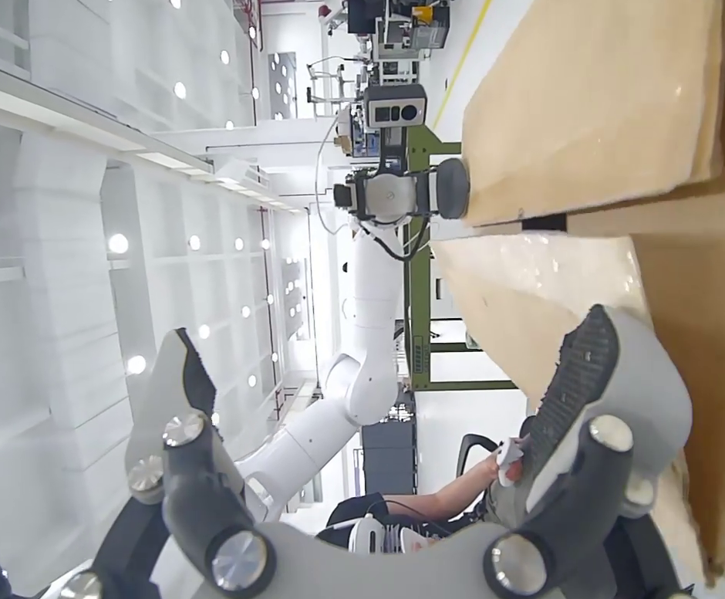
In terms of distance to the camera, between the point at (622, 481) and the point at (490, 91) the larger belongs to the point at (490, 91).
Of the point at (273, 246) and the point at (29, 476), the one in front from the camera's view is the point at (29, 476).
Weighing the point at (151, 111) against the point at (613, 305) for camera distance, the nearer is the point at (613, 305).
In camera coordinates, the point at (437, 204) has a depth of 37.8 cm.
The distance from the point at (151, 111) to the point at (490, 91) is 589.1 cm.
